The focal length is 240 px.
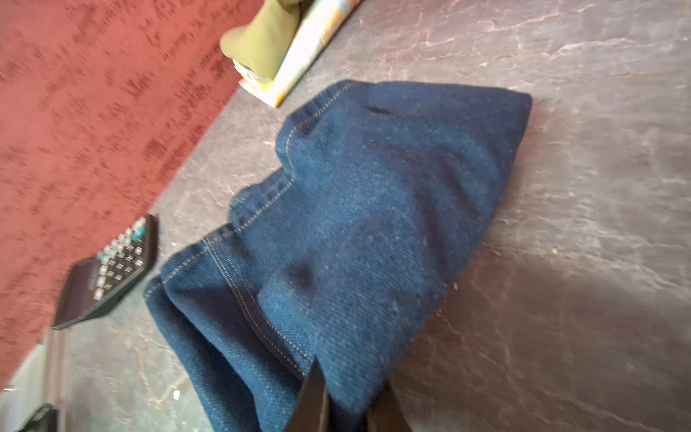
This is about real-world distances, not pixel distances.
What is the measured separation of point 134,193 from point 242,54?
0.334m

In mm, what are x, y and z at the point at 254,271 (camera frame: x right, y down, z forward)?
(-64, 41, 180)

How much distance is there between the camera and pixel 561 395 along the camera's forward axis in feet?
0.359

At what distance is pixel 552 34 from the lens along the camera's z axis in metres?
0.189

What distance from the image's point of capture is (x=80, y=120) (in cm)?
39.7

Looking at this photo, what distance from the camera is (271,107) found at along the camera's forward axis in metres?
0.377

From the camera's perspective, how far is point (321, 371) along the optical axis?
0.072m

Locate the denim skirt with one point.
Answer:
(374, 206)

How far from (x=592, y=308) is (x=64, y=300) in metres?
0.579

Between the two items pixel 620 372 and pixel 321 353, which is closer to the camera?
pixel 321 353

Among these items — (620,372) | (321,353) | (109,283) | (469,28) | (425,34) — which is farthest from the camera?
(109,283)

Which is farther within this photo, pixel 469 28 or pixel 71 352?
pixel 71 352

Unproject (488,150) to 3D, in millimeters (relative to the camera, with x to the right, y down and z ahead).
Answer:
(69, -27, 114)

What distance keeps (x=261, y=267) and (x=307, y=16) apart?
35.9 centimetres

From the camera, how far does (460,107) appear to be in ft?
0.456

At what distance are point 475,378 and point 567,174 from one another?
12.2 cm

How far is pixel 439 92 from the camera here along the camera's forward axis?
161mm

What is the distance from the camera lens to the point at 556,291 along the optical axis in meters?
0.125
